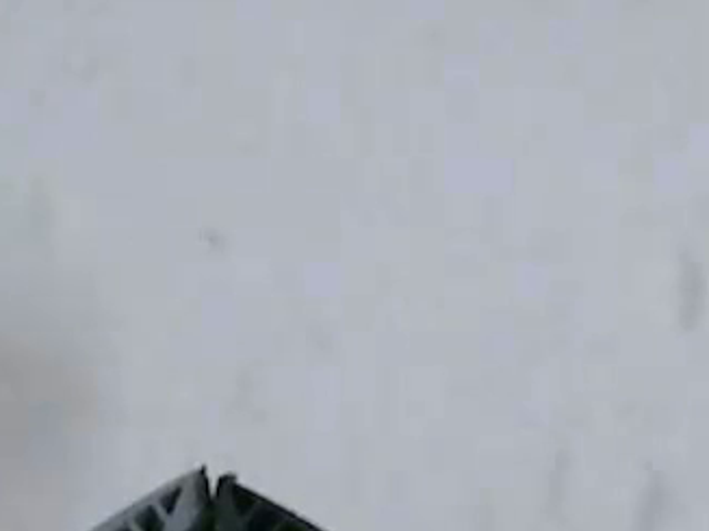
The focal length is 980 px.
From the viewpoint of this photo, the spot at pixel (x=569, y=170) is 188 mm away.
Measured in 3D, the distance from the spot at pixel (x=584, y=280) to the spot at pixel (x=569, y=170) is 21 mm.
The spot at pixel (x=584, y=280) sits 184 mm from the camera.
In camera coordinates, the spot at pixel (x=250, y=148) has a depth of 178 mm.
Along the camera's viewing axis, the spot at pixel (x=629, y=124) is 192 mm out.
